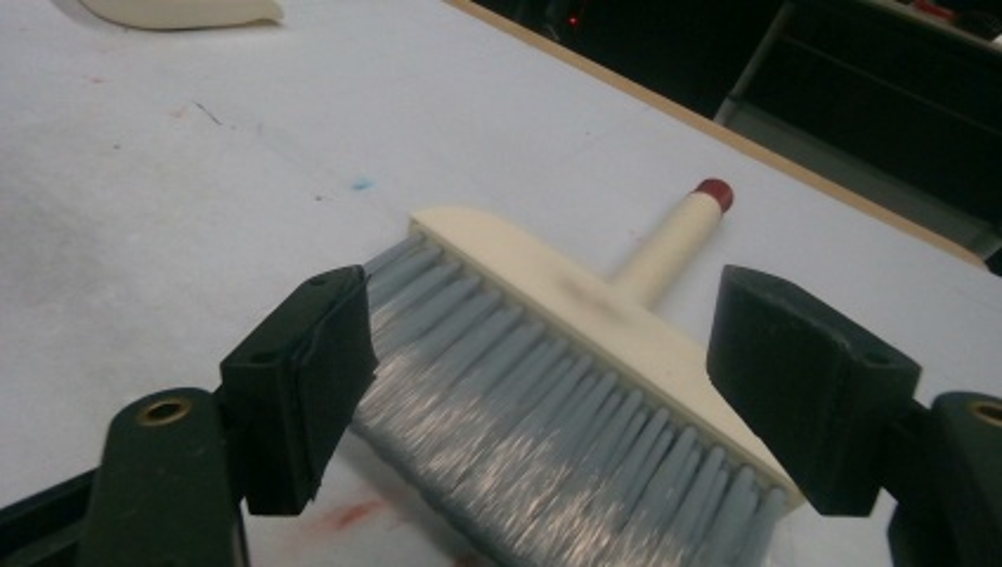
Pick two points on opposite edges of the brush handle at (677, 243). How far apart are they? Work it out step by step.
Physical size ~ 2.1 cm
Edges: (659, 227), (693, 256)
Size in pixels = sqrt((693 - 659)**2 + (256 - 227)**2) = 45 px
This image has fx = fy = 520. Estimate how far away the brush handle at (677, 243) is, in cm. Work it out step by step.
Depth = focal length * physical size / size in pixels = 520 * 2.1 / 45 = 24.3 cm
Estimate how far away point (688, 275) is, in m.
0.255
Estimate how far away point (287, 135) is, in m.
0.253
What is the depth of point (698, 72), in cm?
156.6
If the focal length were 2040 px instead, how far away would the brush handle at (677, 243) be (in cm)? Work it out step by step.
Depth = focal length * physical size / size in pixels = 2040 * 2.1 / 45 = 95.2 cm
